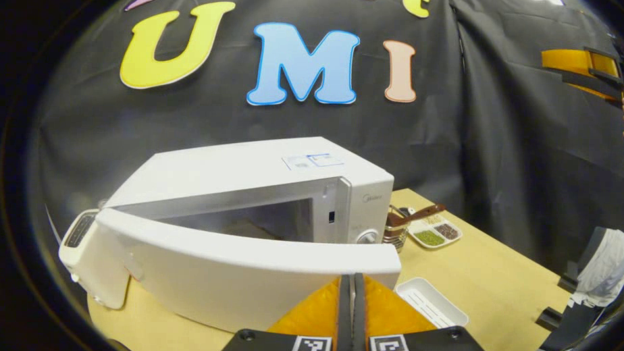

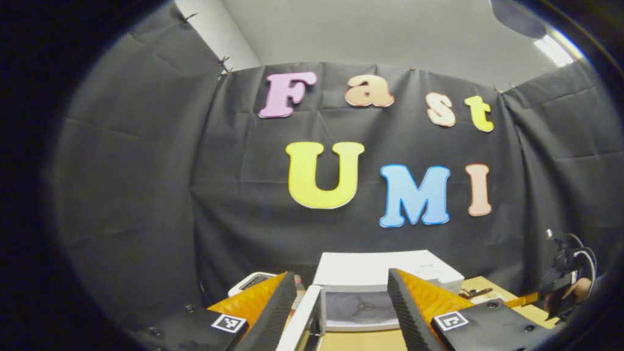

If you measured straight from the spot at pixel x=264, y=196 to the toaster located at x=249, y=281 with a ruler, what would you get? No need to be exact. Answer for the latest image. approximately 43 centimetres
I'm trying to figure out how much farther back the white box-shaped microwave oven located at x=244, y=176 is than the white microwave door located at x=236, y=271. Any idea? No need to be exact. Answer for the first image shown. approximately 17 centimetres
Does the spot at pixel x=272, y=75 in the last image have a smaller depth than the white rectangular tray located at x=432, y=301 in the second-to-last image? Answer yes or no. no
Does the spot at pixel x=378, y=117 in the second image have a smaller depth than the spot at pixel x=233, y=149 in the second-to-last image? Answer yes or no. no
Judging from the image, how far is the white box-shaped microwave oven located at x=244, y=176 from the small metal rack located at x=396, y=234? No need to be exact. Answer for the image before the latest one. approximately 36 centimetres
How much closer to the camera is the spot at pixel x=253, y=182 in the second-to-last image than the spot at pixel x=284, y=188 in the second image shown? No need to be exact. 57 centimetres
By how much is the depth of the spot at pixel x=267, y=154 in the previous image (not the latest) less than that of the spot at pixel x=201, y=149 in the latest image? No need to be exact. 53 centimetres
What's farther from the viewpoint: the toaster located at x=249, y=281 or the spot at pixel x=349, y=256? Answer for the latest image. the spot at pixel x=349, y=256
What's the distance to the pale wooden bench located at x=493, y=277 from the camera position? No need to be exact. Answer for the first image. approximately 34 centimetres
